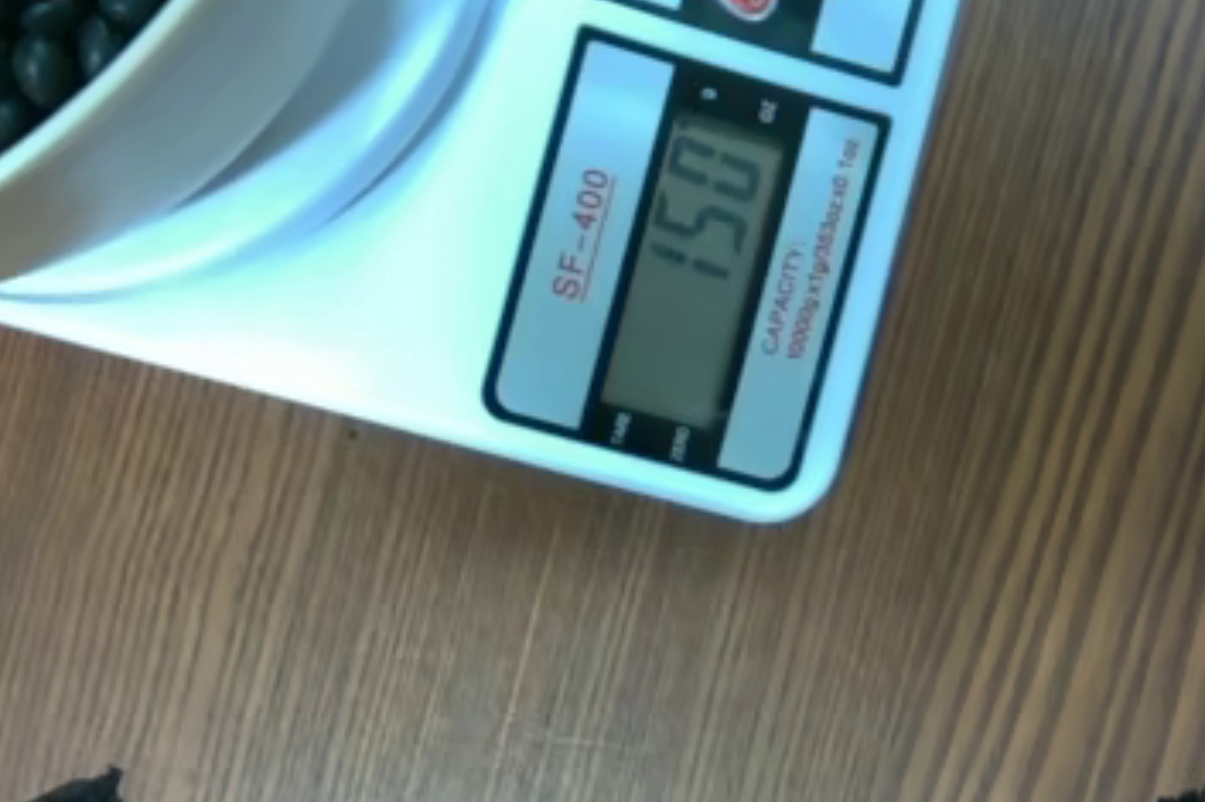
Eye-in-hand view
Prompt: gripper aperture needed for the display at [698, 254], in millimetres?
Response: 20

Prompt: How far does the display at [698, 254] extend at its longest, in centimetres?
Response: 5.0

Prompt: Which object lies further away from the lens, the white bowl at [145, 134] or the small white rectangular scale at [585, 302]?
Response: small white rectangular scale

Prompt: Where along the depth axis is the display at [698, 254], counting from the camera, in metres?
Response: 0.188

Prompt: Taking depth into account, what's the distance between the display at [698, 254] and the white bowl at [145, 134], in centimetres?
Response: 9.4

